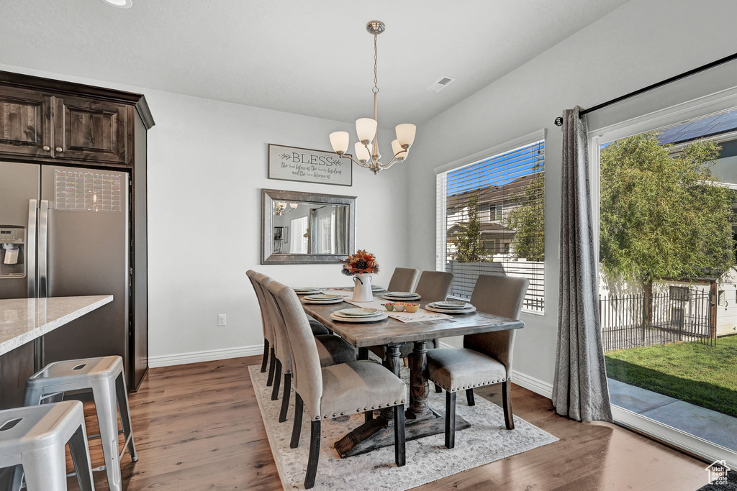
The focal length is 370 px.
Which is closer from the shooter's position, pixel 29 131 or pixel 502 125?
pixel 29 131

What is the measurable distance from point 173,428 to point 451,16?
127 inches

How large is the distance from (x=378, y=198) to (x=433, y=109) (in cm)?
124

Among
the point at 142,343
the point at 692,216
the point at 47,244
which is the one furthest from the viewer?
the point at 142,343

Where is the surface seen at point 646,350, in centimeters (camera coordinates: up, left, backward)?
(-67, -177, -236)

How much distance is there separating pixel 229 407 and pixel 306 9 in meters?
2.79

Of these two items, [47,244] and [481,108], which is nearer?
[47,244]

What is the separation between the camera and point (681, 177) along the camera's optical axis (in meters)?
2.17

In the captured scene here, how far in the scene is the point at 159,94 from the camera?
3613 mm

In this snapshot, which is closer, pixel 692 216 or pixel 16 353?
pixel 16 353

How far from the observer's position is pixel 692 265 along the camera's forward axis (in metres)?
2.11

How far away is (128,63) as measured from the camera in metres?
3.09

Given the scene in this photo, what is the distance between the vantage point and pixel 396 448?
193 cm

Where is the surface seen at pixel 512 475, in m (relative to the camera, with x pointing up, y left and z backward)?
(-1.17, -0.73, -1.87)

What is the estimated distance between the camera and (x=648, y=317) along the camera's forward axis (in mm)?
2338

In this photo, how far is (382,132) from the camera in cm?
477

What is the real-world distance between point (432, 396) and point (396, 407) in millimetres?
999

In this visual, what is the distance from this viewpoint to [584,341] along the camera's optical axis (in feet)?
7.92

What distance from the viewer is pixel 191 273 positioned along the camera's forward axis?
3734mm

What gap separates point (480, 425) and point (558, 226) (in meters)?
1.57

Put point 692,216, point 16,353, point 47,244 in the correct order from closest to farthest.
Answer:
point 16,353
point 692,216
point 47,244

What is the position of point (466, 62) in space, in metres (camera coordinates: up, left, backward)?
(1.52, -0.81, -3.07)

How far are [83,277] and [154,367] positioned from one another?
126 centimetres
